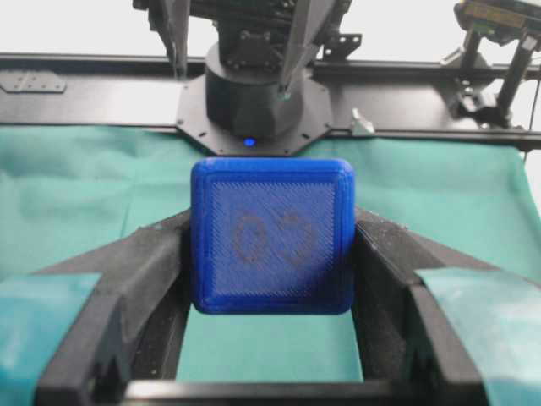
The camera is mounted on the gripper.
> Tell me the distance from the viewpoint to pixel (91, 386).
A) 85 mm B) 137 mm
A)
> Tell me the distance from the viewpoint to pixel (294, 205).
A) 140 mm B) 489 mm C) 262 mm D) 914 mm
A)
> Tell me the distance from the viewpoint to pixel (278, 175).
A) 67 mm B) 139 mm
B)
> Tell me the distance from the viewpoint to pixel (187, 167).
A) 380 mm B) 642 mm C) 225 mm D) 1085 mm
B)
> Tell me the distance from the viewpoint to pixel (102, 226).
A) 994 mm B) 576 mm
B)
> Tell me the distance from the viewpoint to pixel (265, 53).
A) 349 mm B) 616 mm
B)
